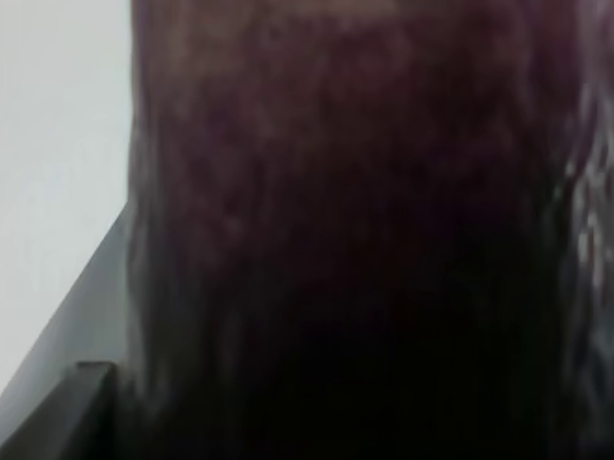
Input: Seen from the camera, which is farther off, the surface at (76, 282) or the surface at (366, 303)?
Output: the surface at (76, 282)
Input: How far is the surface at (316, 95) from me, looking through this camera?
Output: 8.7 cm
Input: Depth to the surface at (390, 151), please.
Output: 8.7 cm
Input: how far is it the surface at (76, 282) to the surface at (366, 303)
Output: 28.9 cm
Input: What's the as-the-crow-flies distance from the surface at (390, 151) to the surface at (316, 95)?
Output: 0.7 cm
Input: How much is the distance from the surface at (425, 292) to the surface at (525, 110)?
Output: 1.6 cm
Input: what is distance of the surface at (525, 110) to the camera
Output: 8.6 cm
